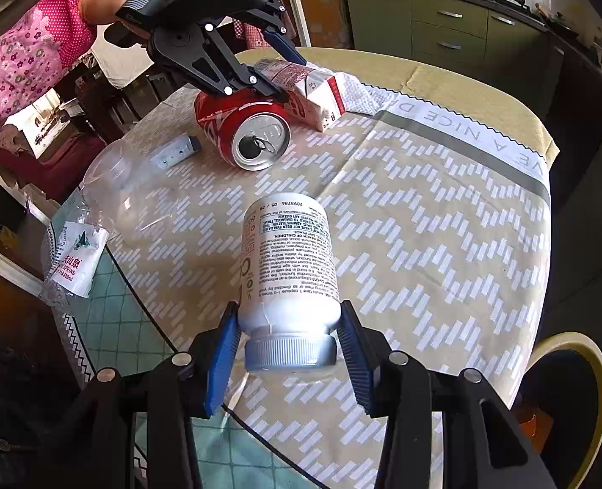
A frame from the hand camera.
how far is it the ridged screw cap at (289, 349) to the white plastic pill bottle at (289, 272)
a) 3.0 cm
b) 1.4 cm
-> a) 3.0 cm
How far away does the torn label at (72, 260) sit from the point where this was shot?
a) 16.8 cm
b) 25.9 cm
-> a) 16.8 cm
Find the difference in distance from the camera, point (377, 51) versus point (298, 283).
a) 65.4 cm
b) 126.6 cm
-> b) 126.6 cm
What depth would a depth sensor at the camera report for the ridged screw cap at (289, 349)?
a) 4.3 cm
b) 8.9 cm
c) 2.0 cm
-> b) 8.9 cm
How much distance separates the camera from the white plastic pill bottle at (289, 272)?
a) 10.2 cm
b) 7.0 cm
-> a) 10.2 cm
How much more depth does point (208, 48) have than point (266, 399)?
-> 2.0 cm
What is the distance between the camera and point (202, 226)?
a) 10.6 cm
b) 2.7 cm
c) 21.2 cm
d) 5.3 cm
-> c) 21.2 cm
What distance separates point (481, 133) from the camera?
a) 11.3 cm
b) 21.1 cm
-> b) 21.1 cm
